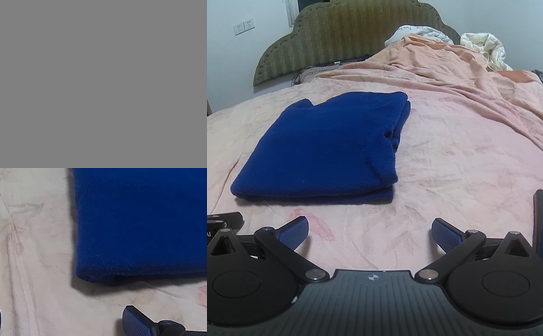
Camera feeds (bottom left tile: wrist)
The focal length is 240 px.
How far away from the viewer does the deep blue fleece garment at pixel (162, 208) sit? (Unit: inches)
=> approx. 8.5 inches
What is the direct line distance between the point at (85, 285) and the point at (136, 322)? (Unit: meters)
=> approx. 0.069 meters
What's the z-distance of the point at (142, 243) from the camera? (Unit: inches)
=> approx. 7.4 inches
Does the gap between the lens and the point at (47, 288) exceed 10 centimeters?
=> yes
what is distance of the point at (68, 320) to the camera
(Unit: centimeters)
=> approx. 16.2 centimeters
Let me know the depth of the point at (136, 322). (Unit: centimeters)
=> approx. 12.6 centimeters
